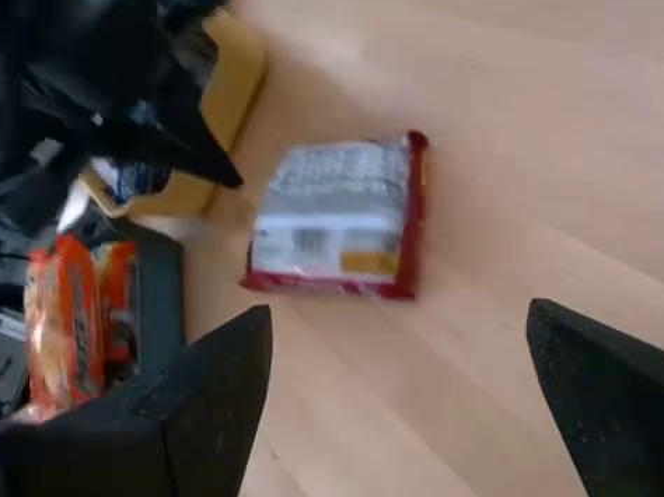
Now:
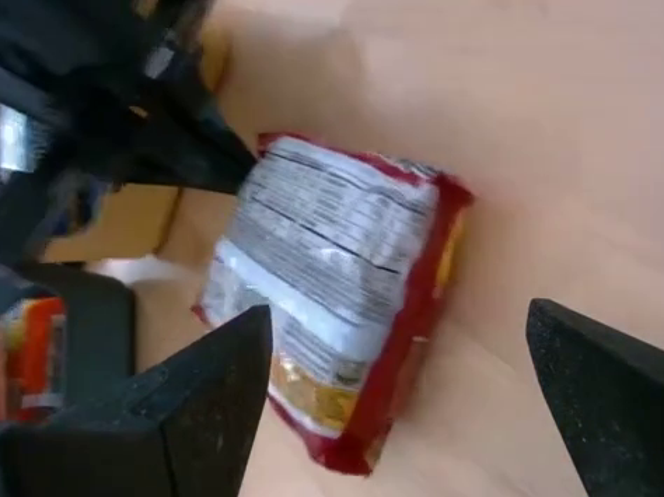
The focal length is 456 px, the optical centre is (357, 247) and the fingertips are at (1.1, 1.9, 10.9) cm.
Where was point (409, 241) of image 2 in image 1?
[402, 167]
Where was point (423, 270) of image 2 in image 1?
[413, 183]
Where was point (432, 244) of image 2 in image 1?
[414, 168]
